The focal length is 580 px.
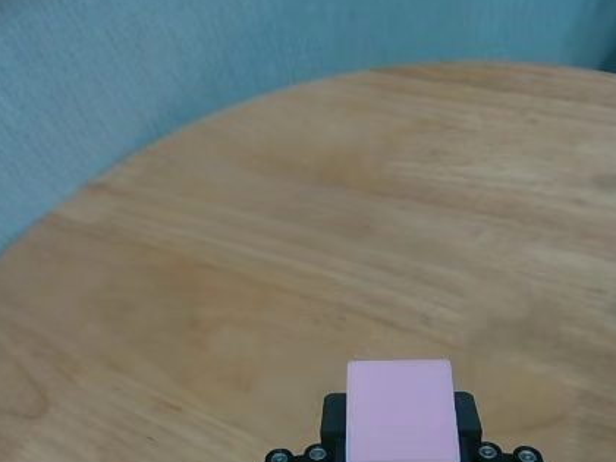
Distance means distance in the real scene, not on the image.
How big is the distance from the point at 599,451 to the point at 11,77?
0.360 metres

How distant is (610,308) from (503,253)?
60 mm

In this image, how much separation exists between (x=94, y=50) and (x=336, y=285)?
8.41 inches

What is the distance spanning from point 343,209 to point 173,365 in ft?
0.422

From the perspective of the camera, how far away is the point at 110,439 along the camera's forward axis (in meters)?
0.279

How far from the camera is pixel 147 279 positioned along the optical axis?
33.9 cm

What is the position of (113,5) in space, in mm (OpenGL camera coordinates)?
(-118, 138, -370)

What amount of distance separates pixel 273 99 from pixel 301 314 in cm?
18.8

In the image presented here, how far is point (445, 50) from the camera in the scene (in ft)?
2.181

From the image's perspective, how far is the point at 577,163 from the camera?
12.76 inches

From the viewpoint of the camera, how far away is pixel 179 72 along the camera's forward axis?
423mm

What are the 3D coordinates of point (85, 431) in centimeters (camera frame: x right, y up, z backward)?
(-10.7, -9.8, -28.5)

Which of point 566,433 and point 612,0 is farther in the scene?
point 612,0

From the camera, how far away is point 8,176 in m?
0.369

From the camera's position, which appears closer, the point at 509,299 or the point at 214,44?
the point at 509,299

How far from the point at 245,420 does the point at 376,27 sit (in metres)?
0.415

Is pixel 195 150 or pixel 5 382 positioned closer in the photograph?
pixel 5 382

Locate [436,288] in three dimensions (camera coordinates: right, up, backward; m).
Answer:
(0.067, -0.030, -0.292)

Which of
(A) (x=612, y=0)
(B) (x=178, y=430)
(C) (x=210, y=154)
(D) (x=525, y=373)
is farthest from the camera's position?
(A) (x=612, y=0)

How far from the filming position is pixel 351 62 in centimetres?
55.4

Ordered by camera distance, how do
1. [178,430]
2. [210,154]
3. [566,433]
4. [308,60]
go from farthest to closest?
[308,60], [210,154], [178,430], [566,433]

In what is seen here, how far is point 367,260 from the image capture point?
0.314m

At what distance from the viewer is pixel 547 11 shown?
81.5cm
